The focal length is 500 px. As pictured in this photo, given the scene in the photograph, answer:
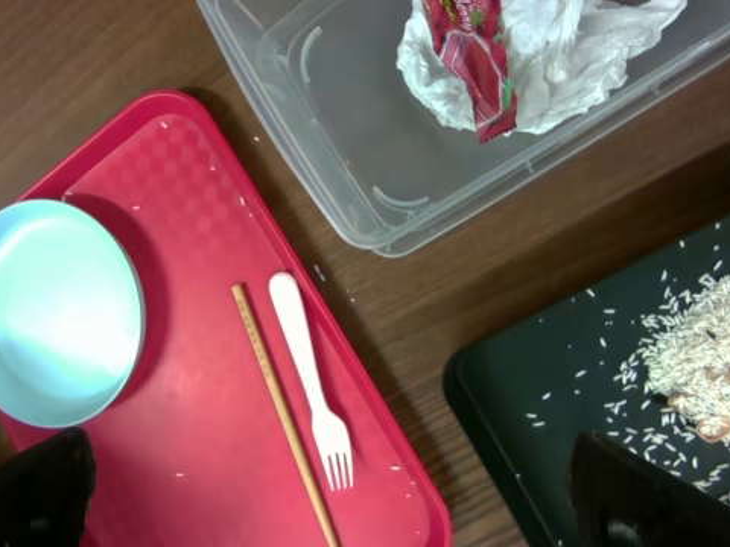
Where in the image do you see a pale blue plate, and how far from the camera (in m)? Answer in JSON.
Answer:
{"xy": [47, 310], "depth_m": 0.398}

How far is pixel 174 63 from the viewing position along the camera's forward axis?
1.233 feet

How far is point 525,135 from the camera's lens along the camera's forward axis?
1.093 feet

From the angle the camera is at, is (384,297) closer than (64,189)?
Yes

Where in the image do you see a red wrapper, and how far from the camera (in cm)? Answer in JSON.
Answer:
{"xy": [472, 61], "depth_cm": 29.8}

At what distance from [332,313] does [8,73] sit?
0.352m

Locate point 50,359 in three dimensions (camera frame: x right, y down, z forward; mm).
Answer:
(-267, 73, 400)

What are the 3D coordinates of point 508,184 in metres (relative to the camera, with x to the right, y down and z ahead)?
(0.096, -0.060, 0.338)

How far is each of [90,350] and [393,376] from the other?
9.82 inches

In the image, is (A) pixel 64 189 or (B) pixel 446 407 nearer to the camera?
(B) pixel 446 407

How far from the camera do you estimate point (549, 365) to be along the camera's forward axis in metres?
0.337

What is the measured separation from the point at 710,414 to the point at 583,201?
153 mm

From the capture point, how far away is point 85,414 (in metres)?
0.379

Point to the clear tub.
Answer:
(335, 167)

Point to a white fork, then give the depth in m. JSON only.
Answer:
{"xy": [309, 373], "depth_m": 0.354}

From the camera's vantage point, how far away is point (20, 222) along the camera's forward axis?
1.282 ft

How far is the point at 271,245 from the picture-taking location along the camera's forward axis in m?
0.365

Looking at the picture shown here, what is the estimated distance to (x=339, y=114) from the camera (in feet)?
1.159

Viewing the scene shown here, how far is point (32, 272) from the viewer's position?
39.9cm

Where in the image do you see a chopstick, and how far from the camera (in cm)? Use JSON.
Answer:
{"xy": [282, 411], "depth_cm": 36.2}

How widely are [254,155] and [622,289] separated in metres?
0.270
